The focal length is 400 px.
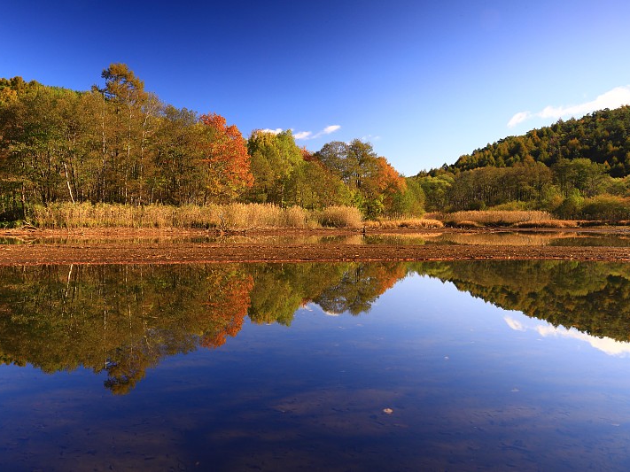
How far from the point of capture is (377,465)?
3.74 metres

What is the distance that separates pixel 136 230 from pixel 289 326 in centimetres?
2784

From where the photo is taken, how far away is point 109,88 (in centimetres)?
5159

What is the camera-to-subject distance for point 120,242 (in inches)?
1017

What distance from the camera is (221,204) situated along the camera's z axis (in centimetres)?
4670

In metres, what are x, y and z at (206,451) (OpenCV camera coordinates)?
(-1.05, 2.09, 3.89)

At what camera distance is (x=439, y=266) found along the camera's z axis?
61.1 ft

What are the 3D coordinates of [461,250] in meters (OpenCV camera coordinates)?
(9.03, 0.88, 25.39)

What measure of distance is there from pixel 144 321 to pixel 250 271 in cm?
708

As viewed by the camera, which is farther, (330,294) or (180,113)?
(180,113)

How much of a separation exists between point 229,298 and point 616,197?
264 feet

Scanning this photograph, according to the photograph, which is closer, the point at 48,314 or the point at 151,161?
the point at 48,314

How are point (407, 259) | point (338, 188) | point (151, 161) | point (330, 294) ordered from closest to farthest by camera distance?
1. point (330, 294)
2. point (407, 259)
3. point (151, 161)
4. point (338, 188)

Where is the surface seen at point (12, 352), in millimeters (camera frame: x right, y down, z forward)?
(-5129, 1985, 6684)

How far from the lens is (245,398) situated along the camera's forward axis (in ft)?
16.9

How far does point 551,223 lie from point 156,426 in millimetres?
64947

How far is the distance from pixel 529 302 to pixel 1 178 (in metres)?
42.8

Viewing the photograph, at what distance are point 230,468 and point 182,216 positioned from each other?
115ft

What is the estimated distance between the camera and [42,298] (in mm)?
10232

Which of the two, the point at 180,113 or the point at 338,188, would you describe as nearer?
the point at 180,113

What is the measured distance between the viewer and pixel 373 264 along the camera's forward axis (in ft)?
62.7

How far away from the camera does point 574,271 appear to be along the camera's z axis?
1730cm

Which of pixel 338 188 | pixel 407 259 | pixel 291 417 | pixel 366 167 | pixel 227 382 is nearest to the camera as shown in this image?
pixel 291 417
